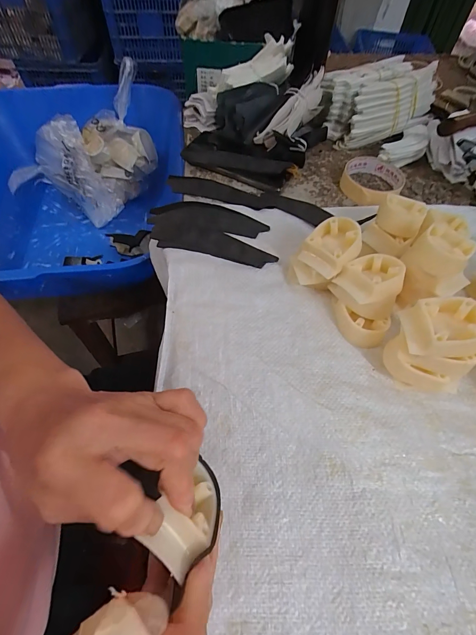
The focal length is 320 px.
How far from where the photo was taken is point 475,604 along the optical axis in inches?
8.66

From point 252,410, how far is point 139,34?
1.72 meters

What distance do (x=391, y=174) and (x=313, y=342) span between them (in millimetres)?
328

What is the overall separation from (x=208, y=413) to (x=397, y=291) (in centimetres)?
21.2

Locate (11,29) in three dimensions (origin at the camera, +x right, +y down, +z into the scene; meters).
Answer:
(-0.965, -1.229, 1.354)

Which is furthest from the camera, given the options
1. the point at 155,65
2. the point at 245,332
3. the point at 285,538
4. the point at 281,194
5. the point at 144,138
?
the point at 155,65

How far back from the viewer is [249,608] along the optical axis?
0.21 metres

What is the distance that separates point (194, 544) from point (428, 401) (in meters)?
0.24

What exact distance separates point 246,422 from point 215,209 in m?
0.27

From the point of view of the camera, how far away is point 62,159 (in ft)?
2.32

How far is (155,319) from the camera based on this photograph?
3.757ft

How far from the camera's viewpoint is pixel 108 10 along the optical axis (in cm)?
129.0

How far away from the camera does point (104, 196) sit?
703mm

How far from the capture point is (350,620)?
21.3 centimetres

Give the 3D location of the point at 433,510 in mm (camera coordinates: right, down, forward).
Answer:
(153, 151, 248)

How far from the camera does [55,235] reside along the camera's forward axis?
0.73 m

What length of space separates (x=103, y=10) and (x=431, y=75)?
1453 mm

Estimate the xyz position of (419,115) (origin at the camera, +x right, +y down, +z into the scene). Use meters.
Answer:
(0.311, -0.346, 0.545)

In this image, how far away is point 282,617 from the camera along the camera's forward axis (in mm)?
211

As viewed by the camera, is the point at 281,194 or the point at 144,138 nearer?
the point at 281,194

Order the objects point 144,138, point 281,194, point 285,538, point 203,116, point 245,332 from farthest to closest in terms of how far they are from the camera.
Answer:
point 144,138 > point 203,116 > point 281,194 > point 245,332 > point 285,538

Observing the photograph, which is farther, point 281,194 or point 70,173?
point 70,173

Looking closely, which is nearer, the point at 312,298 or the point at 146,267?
the point at 312,298
